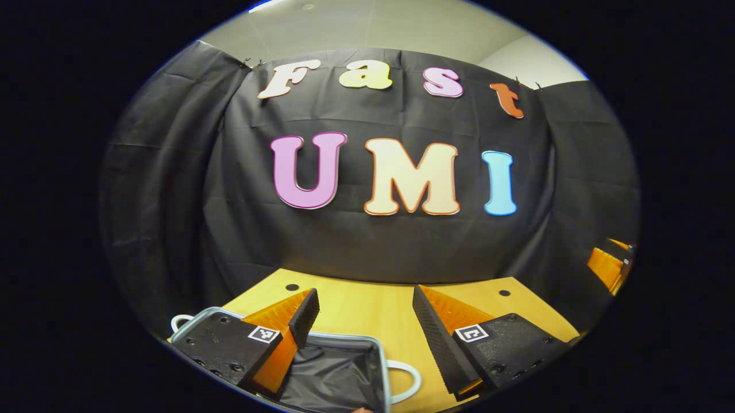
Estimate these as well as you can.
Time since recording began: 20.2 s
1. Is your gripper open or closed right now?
My gripper is open, with a wide gap between its jaws.
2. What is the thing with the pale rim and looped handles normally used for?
Holding or carrying things
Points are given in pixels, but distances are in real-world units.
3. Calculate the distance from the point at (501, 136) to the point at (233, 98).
1280 millimetres
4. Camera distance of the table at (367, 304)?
529 millimetres
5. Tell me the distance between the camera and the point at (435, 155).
584 millimetres
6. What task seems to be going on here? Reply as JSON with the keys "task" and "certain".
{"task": "possibly handling a pale-rimmed container with a dark interior on the table", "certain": false}
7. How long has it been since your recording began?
It has been 20.2 s since the recording began.
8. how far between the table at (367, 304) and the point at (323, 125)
722 millimetres
